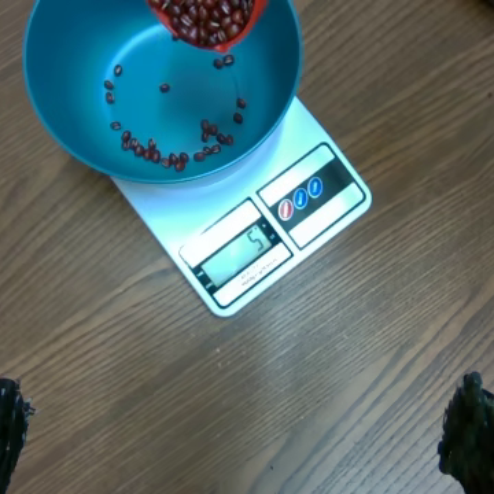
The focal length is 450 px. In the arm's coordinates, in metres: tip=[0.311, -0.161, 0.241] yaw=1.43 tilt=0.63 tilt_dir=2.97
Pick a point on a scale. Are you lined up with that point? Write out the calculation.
Scale: pixel (331, 206)
Going straight down, the gripper lands at: (236, 349)
Gap right in the picture ≈ 0.072 m
Gap up in the picture ≈ 0.109 m
Picture right, in the arm's axes = (cos(yaw), sin(yaw)) = (cos(1.43), sin(1.43)) = (0.140, 0.990)
Picture up, in the arm's axes = (-sin(yaw), cos(yaw)) = (-0.990, 0.140)
Move = gap right × picture right + gap up × picture up = 0.072 × (0.140, 0.990) + 0.109 × (-0.990, 0.140) = (-0.098, 0.087) m
New position = tip + move = (0.311, -0.161) + (-0.098, 0.087) = (0.213, -0.074) m
Distance to move = √((-0.098)² + 0.087²) = 0.131 m
Lined up (within 0.02 m)? 0.131 ≥ 0.02, so no
